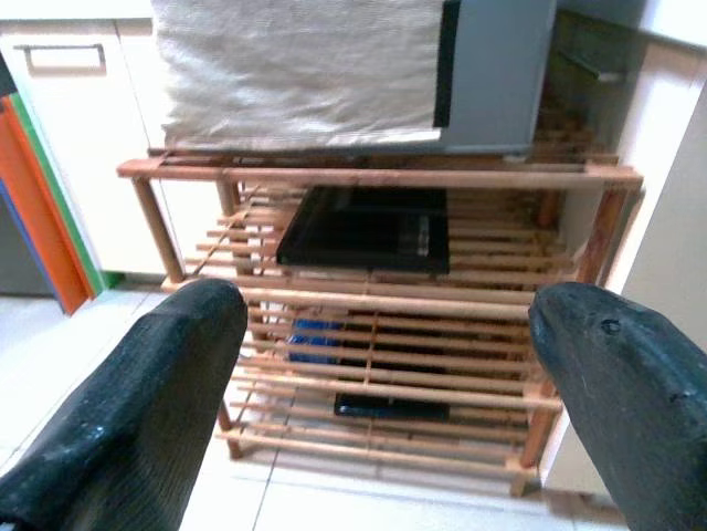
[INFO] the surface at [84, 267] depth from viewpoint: 51.6 inches
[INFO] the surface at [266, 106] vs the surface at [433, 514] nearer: the surface at [266, 106]
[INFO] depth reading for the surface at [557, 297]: 3.6 inches
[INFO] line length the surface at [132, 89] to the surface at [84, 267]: 23.1 inches
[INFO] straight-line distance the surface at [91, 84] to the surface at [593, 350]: 47.9 inches
